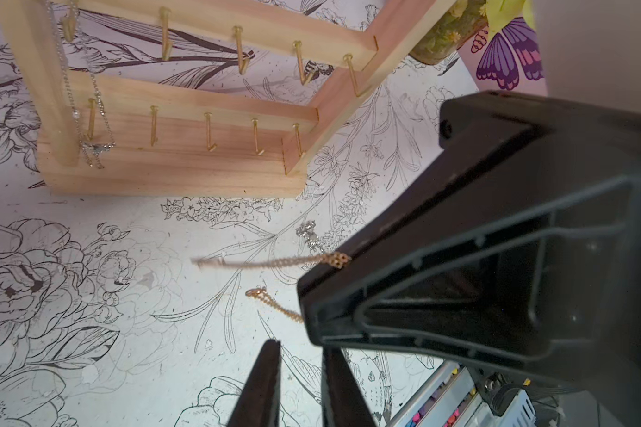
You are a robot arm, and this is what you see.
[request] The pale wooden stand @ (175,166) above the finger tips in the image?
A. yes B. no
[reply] A. yes
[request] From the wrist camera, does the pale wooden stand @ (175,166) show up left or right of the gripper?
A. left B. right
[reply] A. left
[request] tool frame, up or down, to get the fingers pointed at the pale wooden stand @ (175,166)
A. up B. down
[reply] B. down
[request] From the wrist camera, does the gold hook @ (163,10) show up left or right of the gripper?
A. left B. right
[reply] A. left
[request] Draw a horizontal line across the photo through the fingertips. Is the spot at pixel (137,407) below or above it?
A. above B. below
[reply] B. below
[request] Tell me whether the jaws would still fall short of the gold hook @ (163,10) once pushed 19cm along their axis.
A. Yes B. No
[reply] B. No
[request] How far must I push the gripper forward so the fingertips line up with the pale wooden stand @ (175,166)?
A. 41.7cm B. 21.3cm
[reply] B. 21.3cm
